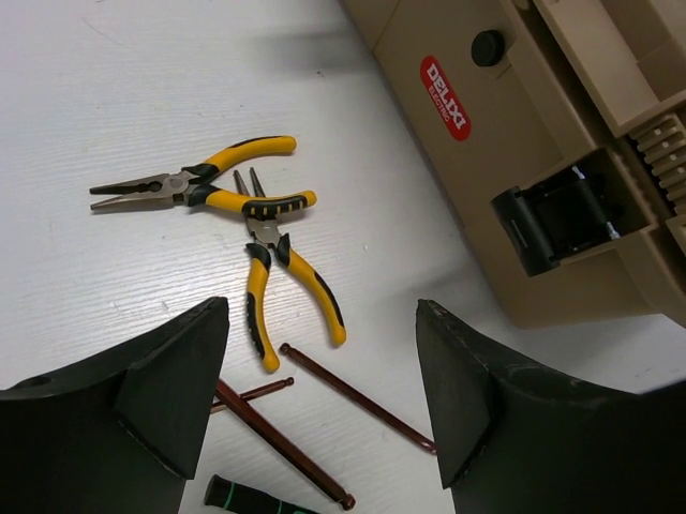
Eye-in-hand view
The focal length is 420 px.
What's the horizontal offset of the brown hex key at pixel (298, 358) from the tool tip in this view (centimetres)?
About 2.2 centimetres to the left.
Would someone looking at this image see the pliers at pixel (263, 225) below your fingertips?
No.
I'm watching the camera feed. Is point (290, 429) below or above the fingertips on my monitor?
In the photo, point (290, 429) is below the fingertips.
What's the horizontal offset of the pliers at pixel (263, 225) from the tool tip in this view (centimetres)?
About 5.2 centimetres to the left.
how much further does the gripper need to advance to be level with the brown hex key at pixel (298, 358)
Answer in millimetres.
About 60 millimetres, forward only.
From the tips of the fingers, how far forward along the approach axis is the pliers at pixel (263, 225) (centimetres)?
The pliers at pixel (263, 225): 15.0 centimetres.
